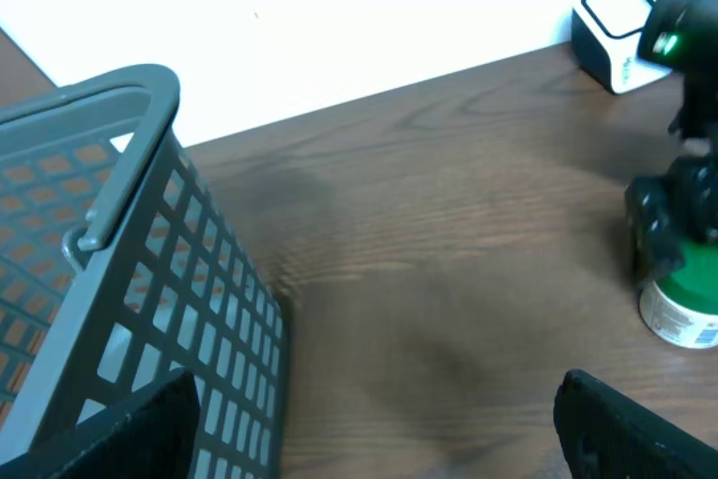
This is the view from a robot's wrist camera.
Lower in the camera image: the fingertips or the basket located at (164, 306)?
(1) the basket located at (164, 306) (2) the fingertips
(2) the fingertips

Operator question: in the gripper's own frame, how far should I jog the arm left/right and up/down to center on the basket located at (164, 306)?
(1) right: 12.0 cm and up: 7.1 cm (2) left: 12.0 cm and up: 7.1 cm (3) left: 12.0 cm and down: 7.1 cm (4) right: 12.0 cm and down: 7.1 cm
(3) left: 12.0 cm and down: 7.1 cm

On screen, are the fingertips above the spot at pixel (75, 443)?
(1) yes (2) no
(1) yes

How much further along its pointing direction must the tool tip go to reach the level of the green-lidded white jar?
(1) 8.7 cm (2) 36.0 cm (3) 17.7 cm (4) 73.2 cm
(3) 17.7 cm

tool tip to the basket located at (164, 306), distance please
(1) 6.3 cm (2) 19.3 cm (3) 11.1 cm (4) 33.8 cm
(2) 19.3 cm

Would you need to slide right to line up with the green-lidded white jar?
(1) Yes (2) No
(1) Yes

